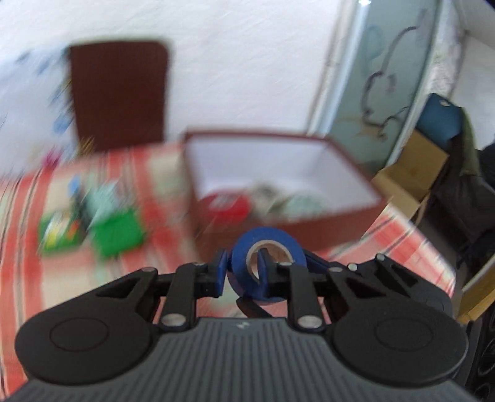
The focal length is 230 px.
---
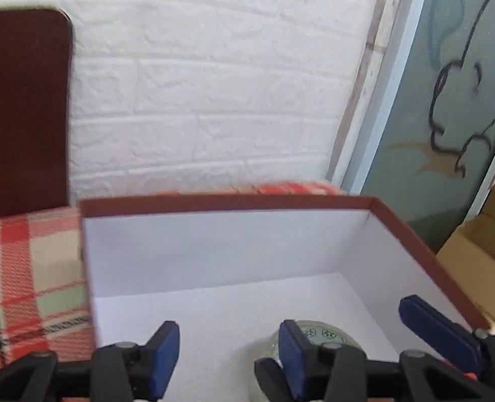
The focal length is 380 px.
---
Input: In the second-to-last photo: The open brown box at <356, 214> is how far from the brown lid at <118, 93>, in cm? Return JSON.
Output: {"estimate_cm": 45.7}
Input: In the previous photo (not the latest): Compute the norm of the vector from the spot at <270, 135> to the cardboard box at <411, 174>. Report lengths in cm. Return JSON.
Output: {"estimate_cm": 142.3}
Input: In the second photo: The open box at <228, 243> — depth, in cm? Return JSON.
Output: {"estimate_cm": 32.2}
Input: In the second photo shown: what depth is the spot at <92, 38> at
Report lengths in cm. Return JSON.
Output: {"estimate_cm": 37.1}
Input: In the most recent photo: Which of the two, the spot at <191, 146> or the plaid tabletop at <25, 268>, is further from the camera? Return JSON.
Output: {"estimate": "spot at <191, 146>"}
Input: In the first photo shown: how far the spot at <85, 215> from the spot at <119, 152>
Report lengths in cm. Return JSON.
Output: {"estimate_cm": 20.1}
